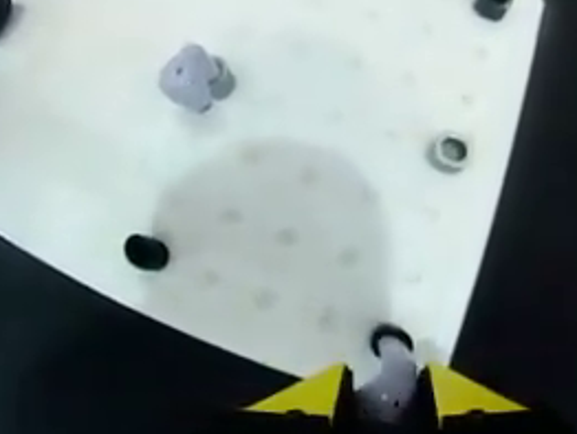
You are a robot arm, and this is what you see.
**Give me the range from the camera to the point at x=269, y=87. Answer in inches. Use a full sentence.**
Measured from the camera, the point at x=269, y=87 is 5.9 inches away.

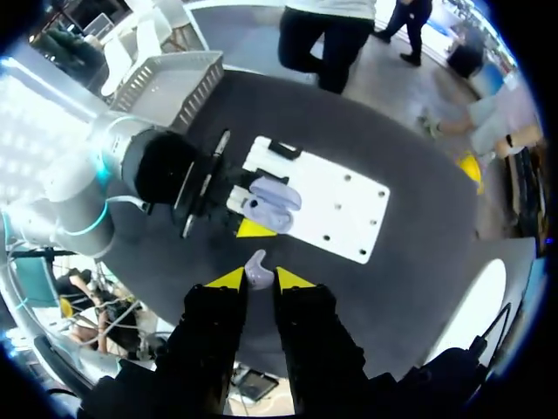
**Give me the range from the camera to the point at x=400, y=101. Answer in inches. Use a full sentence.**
Measured from the camera, the point at x=400, y=101 is 40.5 inches away.

